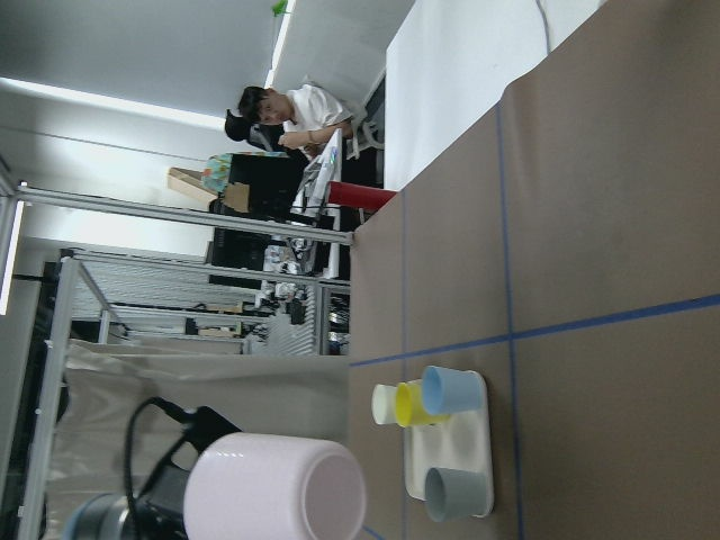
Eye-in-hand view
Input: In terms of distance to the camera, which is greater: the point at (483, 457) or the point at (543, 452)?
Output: The point at (483, 457) is more distant.
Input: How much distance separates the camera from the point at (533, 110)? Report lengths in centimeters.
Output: The point at (533, 110) sits about 78.2 cm away.
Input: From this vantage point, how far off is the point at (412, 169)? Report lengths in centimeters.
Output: It's about 146.6 cm away.
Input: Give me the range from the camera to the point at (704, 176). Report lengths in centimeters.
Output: About 50.6 cm.
